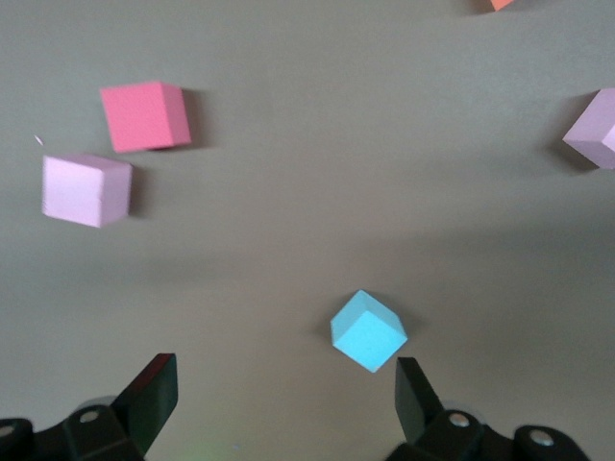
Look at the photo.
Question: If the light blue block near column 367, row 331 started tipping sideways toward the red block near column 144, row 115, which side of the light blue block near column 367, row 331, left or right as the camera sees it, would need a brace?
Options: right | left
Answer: left

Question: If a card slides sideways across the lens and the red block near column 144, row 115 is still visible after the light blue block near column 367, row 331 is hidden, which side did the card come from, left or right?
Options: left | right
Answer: right

